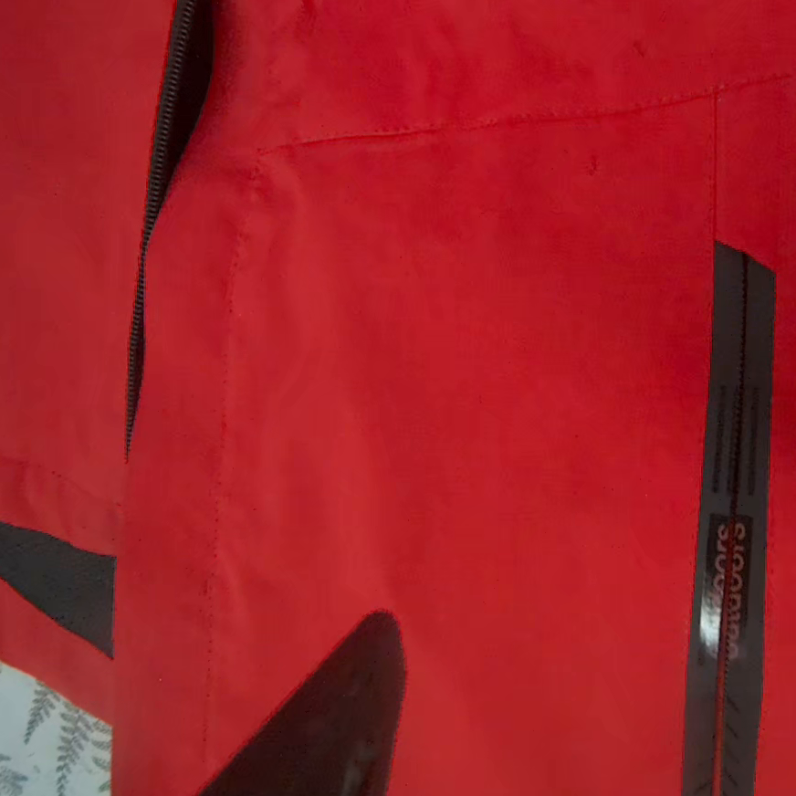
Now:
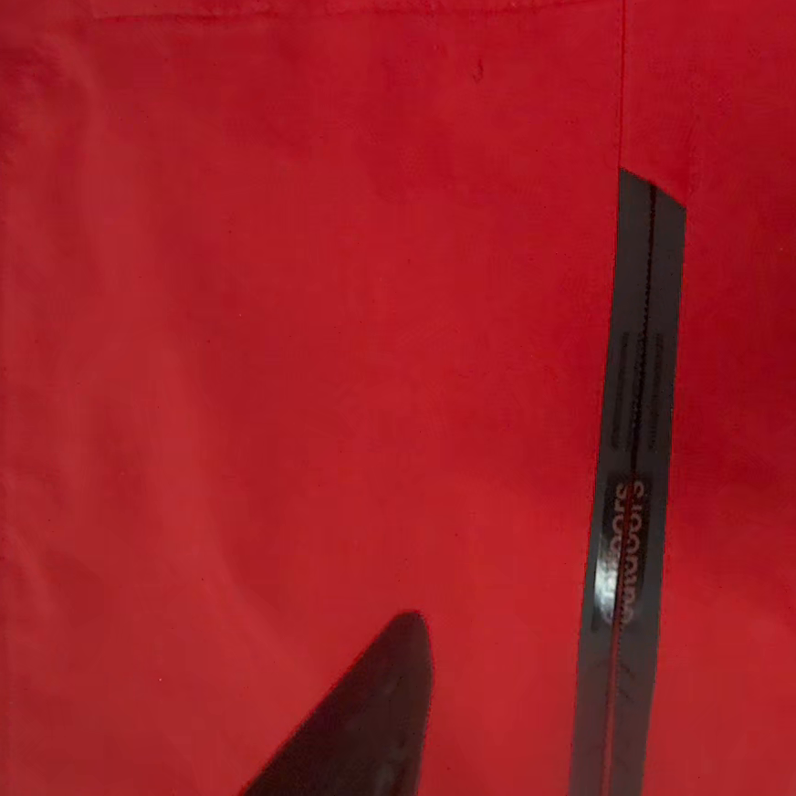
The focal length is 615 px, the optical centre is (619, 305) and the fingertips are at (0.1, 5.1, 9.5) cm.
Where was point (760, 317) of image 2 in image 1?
out of view
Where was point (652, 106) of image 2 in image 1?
[742, 186]
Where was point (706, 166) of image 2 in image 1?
[793, 236]
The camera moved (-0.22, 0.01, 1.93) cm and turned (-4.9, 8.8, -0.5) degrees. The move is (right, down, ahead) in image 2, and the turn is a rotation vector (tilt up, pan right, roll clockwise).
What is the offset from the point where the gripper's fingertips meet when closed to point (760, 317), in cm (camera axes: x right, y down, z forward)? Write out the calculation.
In image 1: out of view, so can't triangulate
Depth ~ 15.0 cm
Right of the camera = (x - centre x) * depth / focal length = (760 - 619) * 15.0 / 615 = 3.4 cm
Down from the camera = (y - centre y) * depth / focal length = (317 - 305) * 15.0 / 615 = 0.3 cm
Offset = (right, down, depth) - fingertips = (3.4, 0.3, 15.0) - (0.1, 5.1, 9.5) = (3.3, -4.8, 5.5) cm
Would the fingertips close on that exact spot? no
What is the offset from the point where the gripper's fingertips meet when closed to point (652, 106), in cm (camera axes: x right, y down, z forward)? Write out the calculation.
In image 1: (742, 186)
Lens distortion: small, but non-square pixels can throw off triangulation
Depth ~ 12.8 cm
Right of the camera ~ 0.7 cm
Down from the camera ~ -3.9 cm
Offset = (right, down, depth) - fingertips = (0.7, -3.9, 12.8) - (0.1, 5.1, 9.5) = (0.6, -9.0, 3.3) cm
Would the fingertips close on that exact spot? no
